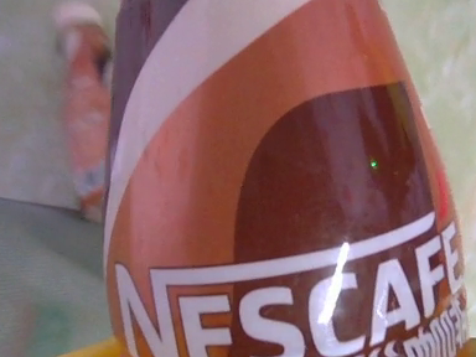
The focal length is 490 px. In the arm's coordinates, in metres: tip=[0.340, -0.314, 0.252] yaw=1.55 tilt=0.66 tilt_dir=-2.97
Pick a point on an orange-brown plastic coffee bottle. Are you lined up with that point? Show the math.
Orange-brown plastic coffee bottle: at (284, 201)
Where the gripper would land if lowered straight down: (314, 327)
Gap right in the picture ≈ 0.002 m
Gap up in the picture ≈ 0.021 m
Picture right, in the arm's axes = (cos(yaw), sin(yaw)) = (cos(1.55), sin(1.55)) = (0.021, 1.000)
Picture up, in the arm's axes = (-sin(yaw), cos(yaw)) = (-1.000, 0.021)
Move = gap right × picture right + gap up × picture up = 0.002 × (0.021, 1.000) + 0.021 × (-1.000, 0.021) = (-0.021, 0.002) m
Goal = tip + move = (0.340, -0.314) + (-0.021, 0.002) = (0.319, -0.312) m
Distance to move = √((-0.021)² + 0.002²) = 0.021 m
Lined up (within 0.02 m)? 0.021 ≥ 0.02, so no
